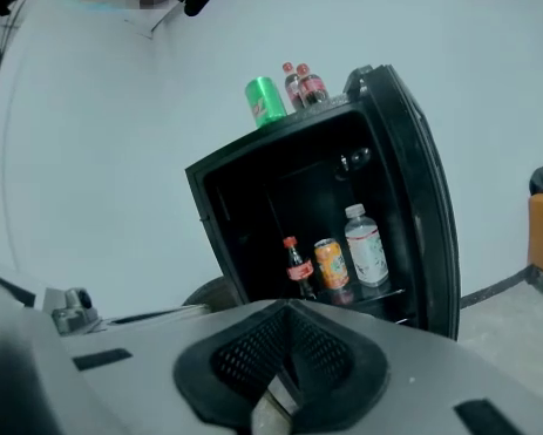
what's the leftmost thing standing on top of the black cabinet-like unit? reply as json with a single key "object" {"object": "green can"}
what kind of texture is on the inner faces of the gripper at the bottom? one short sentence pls they have a mesh-like pattern of small holes.
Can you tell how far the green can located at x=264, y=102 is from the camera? 291 millimeters
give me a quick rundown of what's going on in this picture a gripper is pointed at an open black unit that looks like a mini fridge, set against a plain pale wall. inside there's a small bottle with a red cap, an orange can and a clear bottle with a white cap. a green can and two small bottles of dark drink are standing on top.
